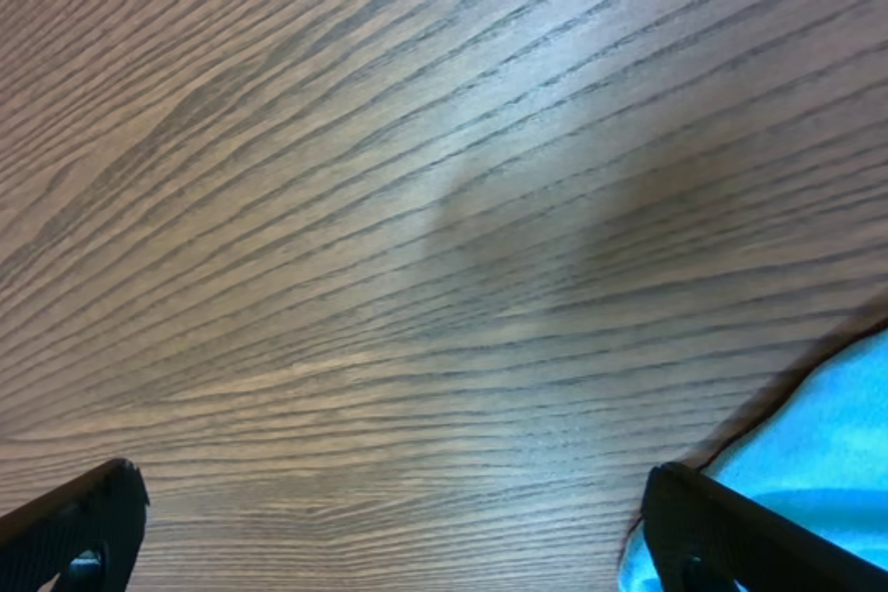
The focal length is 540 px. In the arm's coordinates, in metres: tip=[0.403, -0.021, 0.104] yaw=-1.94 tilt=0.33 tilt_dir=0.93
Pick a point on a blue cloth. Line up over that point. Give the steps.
Blue cloth: at (827, 466)
Going straight down, the gripper lands at: (489, 292)
Offset right in the image: about 0.114 m
Offset up in the image: about -0.045 m
Image right, in the arm's axes = (cos(yaw), sin(yaw)) = (cos(-1.94), sin(-1.94)) = (-0.361, -0.933)
Image up, in the arm's axes = (-sin(yaw), cos(yaw)) = (0.933, -0.361)
Move = offset right * image right + offset up * image up = 0.114 * (-0.361, -0.933) + (-0.045) * (0.933, -0.361) = (-0.083, -0.090) m
New position = tip + move = (0.403, -0.021) + (-0.083, -0.090) = (0.320, -0.111) m
Distance to move = sqrt((-0.083)^2 + (-0.090)^2) = 0.122 m
Lined up to begin with (within 0.02 m)? 0.122 >= 0.02, so no
